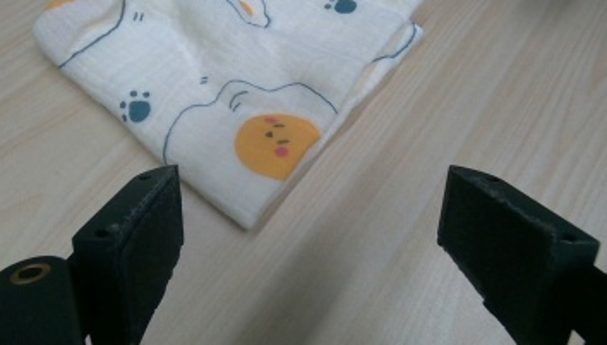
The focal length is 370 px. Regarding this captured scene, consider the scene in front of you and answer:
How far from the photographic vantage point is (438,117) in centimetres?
18.5

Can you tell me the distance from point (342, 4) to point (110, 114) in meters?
0.13

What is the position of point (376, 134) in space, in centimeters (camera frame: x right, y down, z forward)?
(3.4, -1.8, 17.9)

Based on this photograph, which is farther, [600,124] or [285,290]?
[600,124]

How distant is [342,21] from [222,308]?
0.480 feet

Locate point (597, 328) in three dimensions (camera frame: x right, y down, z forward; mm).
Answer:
(49, 26, 66)

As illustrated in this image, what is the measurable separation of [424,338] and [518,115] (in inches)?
4.67

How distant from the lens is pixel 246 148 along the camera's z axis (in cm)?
15.6

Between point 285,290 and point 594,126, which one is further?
point 594,126

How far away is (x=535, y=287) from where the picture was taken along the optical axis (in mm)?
72

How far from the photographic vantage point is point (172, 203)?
9.0 centimetres

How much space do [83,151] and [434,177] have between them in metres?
0.16

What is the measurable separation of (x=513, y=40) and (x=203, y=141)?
0.18 m

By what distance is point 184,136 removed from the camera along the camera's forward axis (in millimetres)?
155

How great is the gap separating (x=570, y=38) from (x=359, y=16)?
0.12 meters

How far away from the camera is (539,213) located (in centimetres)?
7.5

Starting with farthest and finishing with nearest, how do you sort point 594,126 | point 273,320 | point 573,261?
point 594,126
point 273,320
point 573,261

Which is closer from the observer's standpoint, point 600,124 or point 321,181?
point 321,181

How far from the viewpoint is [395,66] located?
0.19m

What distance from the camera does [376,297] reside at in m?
0.15

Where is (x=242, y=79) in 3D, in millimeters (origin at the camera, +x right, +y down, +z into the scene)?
(-28, -43, 169)

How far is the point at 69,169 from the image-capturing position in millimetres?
157

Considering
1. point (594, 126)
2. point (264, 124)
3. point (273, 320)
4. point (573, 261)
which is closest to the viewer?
point (573, 261)
